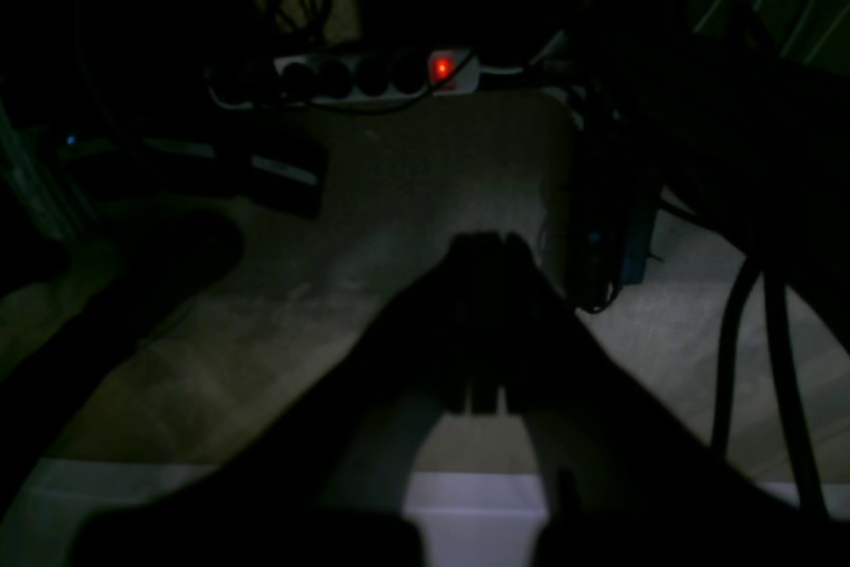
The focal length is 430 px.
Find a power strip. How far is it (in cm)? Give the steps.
Position in the image: (376, 75)
Endpoints: (274, 82), (481, 68)
Size in pixels = √((481 - 274)² + (82 - 68)²) = 207 px
Real size ≈ 20.8 cm
Distance from the camera = focal length · real size / size in pixels = 430 · 20.8 / 207 = 43.2 cm
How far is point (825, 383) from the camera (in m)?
0.84
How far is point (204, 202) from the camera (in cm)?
65.7
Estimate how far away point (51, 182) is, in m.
0.58
